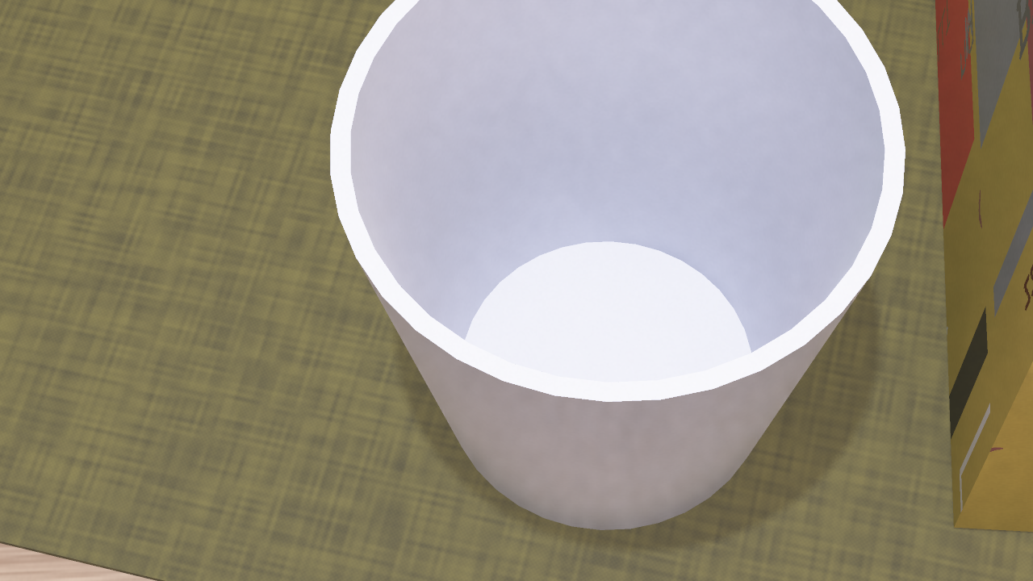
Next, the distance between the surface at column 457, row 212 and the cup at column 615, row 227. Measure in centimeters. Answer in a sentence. A straight line from the surface at column 457, row 212 to the cup at column 615, row 227 would be 3.9 cm long.
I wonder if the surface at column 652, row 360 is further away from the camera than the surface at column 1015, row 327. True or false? True
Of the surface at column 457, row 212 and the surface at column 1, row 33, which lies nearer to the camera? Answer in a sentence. In the comparison between the surface at column 457, row 212 and the surface at column 1, row 33, the closer to the camera is the surface at column 457, row 212.
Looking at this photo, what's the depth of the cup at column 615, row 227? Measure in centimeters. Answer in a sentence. The range from the camera to the cup at column 615, row 227 is 37.7 cm.
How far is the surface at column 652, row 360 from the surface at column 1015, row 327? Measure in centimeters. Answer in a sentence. The direct distance between the surface at column 652, row 360 and the surface at column 1015, row 327 works out to 7.9 cm.
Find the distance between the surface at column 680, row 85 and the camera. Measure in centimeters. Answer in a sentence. The surface at column 680, row 85 appears at a camera distance of 34.2 cm.
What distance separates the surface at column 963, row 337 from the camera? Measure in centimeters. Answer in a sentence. From the lens, the surface at column 963, row 337 is about 35.6 cm away.
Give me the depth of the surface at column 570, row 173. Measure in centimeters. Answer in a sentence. In this image, the depth of the surface at column 570, row 173 is roughly 36.4 cm.
